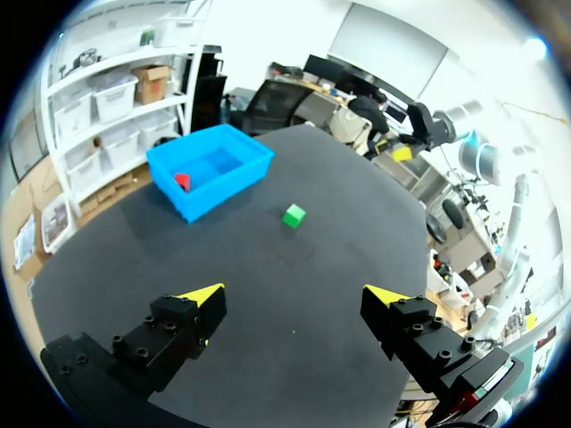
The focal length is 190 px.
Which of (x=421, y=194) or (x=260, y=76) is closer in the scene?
(x=260, y=76)

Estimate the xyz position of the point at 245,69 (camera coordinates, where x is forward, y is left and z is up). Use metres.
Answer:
(1.668, 0.567, 1.758)

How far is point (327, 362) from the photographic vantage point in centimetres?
22.3

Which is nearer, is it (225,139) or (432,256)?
(225,139)

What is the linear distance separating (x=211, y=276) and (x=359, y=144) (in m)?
2.04

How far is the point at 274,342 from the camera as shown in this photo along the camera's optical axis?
0.22 m

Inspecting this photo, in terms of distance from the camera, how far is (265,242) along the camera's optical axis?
32.8 cm

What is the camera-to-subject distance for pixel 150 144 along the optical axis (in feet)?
3.40

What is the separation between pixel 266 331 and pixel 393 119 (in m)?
2.97

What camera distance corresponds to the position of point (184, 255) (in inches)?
10.01

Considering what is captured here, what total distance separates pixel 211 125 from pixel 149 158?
1.63 metres

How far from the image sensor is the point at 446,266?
133.1 centimetres

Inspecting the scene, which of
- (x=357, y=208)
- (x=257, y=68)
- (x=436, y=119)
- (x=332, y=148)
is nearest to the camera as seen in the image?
(x=436, y=119)

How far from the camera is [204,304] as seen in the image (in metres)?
0.09

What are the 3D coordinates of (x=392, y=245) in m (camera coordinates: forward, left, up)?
(0.456, -0.265, -0.074)

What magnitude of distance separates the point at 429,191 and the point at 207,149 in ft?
10.05

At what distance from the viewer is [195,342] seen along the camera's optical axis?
0.07 metres

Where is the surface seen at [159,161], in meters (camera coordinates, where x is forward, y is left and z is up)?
(0.303, 0.276, 0.116)

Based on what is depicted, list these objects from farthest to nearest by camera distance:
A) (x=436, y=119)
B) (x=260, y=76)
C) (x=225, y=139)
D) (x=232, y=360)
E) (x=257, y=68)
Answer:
(x=260, y=76)
(x=257, y=68)
(x=225, y=139)
(x=436, y=119)
(x=232, y=360)

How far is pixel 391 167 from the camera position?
8.682ft

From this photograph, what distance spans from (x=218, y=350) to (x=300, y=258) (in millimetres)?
211

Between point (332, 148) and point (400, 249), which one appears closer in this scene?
point (400, 249)

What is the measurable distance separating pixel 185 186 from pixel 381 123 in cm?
208.2
